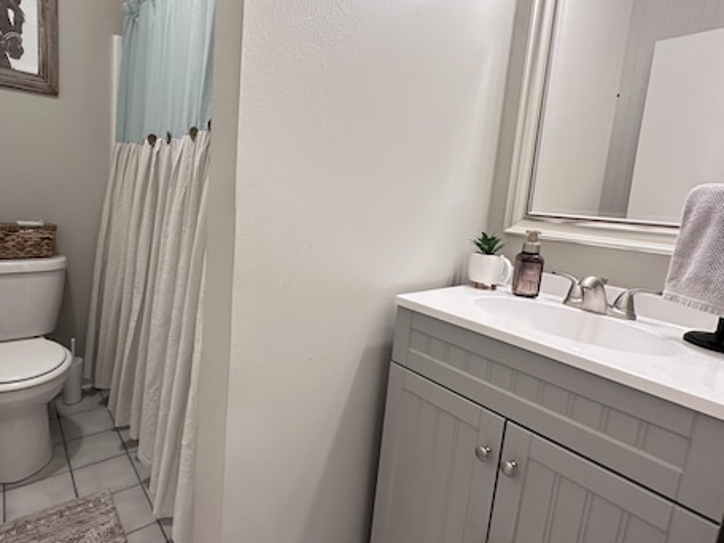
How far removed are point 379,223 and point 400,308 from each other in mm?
231

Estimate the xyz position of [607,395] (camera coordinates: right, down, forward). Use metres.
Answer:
(0.42, 0.22, 0.80)

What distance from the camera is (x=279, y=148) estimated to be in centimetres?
82

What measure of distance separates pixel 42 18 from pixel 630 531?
2607mm

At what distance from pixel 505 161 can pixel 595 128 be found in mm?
263

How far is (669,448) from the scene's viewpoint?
749 mm

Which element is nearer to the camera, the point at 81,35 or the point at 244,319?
the point at 244,319

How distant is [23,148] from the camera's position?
1.63 metres

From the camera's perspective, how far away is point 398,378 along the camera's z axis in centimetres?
111

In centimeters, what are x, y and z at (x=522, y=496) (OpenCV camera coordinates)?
(32, 46, 91)

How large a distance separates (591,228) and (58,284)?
2095 millimetres

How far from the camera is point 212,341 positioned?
2.89ft

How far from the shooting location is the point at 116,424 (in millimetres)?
1737

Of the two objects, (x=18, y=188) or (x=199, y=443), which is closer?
(x=199, y=443)

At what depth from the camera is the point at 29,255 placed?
5.13ft

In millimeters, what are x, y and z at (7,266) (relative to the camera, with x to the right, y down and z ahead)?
(-1475, -19, 1465)

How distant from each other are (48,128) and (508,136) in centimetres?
202

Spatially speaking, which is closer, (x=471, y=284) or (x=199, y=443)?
(x=199, y=443)

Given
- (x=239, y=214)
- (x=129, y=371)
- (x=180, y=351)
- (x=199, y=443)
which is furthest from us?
(x=129, y=371)

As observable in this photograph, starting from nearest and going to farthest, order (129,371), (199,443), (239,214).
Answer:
(239,214) → (199,443) → (129,371)

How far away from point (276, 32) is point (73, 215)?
1.70 meters

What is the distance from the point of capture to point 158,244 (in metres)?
1.45

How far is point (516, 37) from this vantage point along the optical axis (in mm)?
1392
